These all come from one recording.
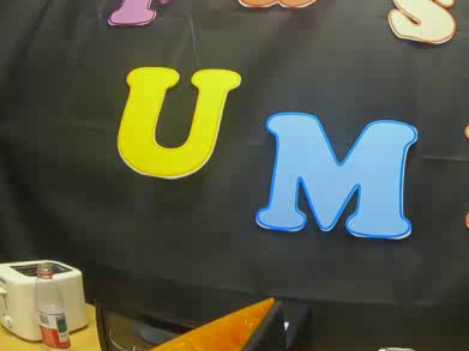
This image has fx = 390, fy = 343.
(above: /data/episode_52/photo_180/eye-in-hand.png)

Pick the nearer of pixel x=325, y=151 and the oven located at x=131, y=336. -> The oven located at x=131, y=336.
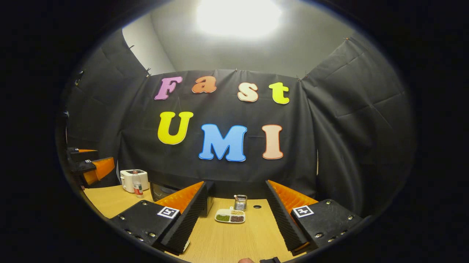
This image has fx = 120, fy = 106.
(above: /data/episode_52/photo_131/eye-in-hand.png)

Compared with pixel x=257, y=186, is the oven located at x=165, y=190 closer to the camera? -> Yep.
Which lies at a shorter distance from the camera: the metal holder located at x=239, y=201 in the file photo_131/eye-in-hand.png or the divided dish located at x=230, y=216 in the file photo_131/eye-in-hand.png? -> The divided dish.
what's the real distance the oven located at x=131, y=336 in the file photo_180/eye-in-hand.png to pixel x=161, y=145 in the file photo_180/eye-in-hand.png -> 51.5 cm.
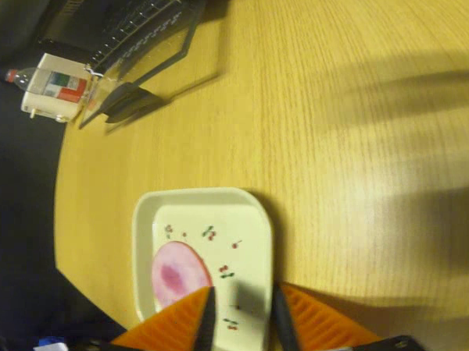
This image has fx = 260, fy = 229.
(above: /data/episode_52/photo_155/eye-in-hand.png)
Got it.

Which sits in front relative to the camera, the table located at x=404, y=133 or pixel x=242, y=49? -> The table located at x=404, y=133.
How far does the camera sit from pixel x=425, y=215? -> 9.3 cm.
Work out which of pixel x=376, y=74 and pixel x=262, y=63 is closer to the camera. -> Pixel x=376, y=74.
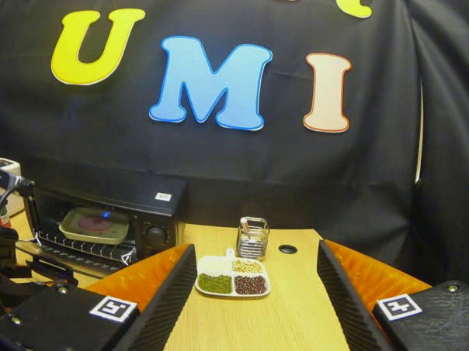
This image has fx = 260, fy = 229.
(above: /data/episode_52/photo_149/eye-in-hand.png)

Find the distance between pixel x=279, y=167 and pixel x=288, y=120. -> 16.7 cm.
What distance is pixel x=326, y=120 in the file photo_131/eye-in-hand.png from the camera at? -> 81.1 cm.
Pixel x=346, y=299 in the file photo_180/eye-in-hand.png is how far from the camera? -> 77.7 cm.
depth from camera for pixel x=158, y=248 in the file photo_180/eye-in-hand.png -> 90.3 cm.
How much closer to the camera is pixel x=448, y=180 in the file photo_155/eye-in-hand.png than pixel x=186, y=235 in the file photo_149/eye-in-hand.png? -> 58.8 cm.
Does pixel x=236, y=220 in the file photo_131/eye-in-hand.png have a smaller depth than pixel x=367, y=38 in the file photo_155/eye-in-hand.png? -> Nope.
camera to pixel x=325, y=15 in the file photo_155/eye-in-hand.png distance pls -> 14.3 cm.
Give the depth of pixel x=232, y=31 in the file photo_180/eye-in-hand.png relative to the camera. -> 93.2 cm.
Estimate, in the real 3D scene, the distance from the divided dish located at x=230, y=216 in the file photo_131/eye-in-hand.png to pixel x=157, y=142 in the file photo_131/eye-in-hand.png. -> 82.3 cm.
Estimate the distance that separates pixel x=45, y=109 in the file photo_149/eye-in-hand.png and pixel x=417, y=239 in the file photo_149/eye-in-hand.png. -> 146.3 cm.
